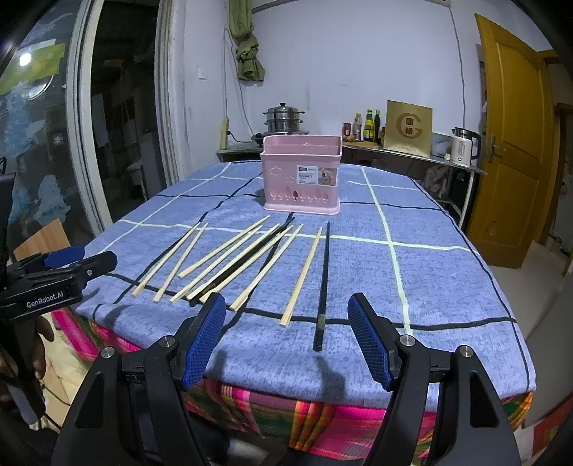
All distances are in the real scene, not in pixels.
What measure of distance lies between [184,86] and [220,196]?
108.3 centimetres

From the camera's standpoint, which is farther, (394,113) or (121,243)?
(394,113)

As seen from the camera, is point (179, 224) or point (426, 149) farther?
point (426, 149)

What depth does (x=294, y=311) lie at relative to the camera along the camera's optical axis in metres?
0.212

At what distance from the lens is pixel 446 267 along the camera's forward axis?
0.814ft

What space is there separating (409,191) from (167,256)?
57.9 centimetres

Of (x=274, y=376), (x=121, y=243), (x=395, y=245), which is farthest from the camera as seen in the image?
(x=121, y=243)

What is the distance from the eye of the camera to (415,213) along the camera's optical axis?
0.393 meters

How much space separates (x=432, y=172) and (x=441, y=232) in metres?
1.354

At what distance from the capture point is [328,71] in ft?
4.373

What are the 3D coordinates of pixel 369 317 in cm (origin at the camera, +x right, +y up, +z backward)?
(3.7, -3.4, -8.9)

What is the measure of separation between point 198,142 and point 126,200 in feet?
7.577

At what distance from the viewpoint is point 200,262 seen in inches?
11.21

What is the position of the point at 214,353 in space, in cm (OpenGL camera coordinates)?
(-5.7, -9.2, -15.7)

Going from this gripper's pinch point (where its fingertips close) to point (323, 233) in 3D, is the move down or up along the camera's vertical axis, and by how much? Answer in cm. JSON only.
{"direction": "up", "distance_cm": 4.8}

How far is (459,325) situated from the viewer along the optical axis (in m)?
0.164

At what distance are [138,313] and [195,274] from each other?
3.81 inches

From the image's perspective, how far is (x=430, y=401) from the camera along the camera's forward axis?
0.106 meters

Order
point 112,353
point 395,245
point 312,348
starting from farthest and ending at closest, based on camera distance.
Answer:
point 395,245
point 312,348
point 112,353

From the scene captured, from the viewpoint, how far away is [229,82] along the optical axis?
52.97 inches

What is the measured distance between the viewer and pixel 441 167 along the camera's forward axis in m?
1.213

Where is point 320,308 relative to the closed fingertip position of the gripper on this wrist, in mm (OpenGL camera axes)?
(35, -31, -84)

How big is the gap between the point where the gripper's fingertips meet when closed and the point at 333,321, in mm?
91

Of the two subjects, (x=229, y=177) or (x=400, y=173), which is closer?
(x=229, y=177)

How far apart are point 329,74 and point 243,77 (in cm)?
70.9

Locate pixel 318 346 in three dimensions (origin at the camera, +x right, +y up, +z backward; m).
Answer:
(0.030, -0.092, -0.175)

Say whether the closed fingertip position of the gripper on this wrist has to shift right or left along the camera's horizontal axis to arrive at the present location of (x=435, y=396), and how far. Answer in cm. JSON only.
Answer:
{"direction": "right", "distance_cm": 11.4}
